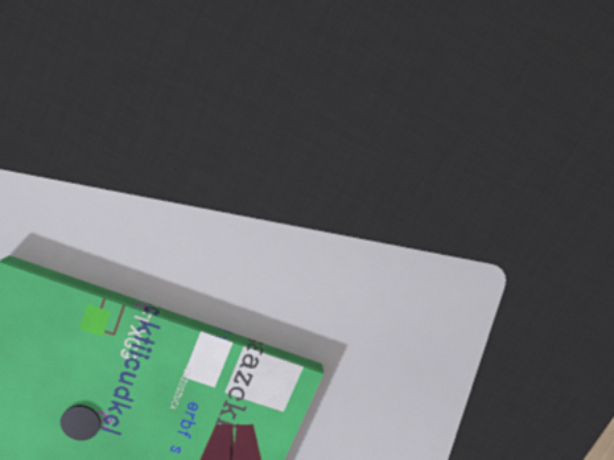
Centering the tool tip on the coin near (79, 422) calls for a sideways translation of 10 centimetres left.
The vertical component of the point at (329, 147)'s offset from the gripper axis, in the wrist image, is 8 centimetres up.
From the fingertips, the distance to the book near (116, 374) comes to 15 centimetres.
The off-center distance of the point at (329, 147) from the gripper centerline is 4 centimetres right.
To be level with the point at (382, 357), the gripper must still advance 13 centimetres.
